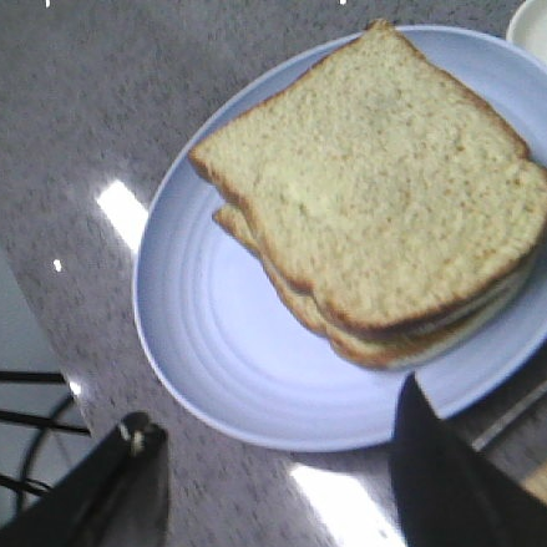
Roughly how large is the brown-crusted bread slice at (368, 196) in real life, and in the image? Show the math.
True span ≈ 11.0 cm
Edges: (279, 272), (483, 100)
Span in the image = √((483 - 279)² + (272 - 100)²) = 267 px
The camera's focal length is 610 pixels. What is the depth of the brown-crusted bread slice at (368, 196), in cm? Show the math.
Distance = focal length · true span / span in the image = 610 · 11.0 / 267 = 25.1 cm
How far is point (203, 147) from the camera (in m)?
0.290
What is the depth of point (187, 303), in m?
0.335
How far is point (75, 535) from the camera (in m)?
0.073
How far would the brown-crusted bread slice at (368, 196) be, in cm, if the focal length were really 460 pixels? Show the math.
Distance = focal length · true span / span in the image = 460 · 11.0 / 267 = 19.0 cm
